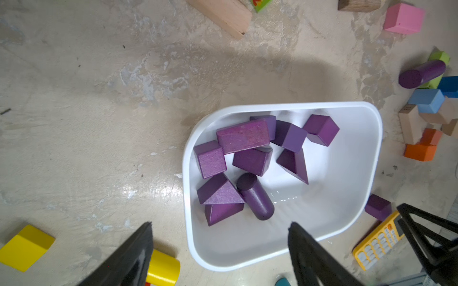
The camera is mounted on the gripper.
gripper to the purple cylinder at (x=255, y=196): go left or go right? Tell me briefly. For alignment with the purple cylinder at (x=255, y=196), the direction of travel is right.
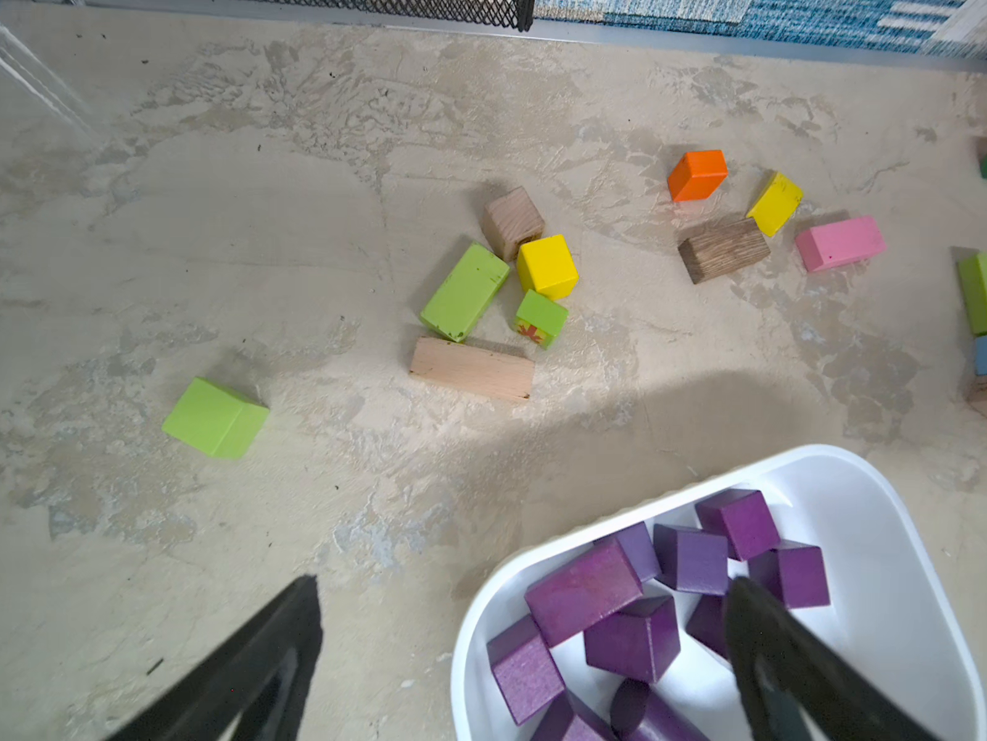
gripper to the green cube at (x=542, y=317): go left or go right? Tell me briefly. For alignment with the green cube at (x=542, y=317), the direction of travel is right.
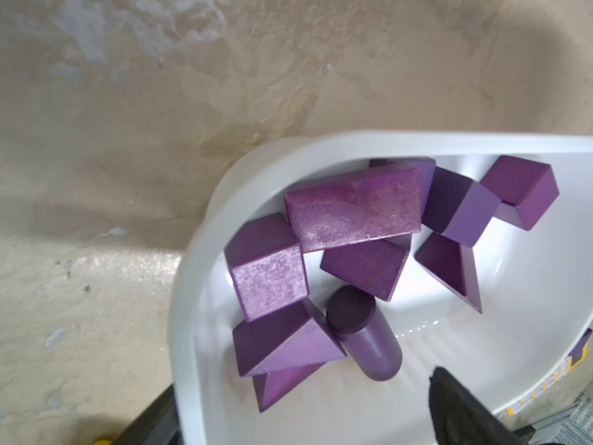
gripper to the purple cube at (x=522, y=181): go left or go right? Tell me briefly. For alignment with the purple cube at (x=522, y=181), the direction of travel is right.
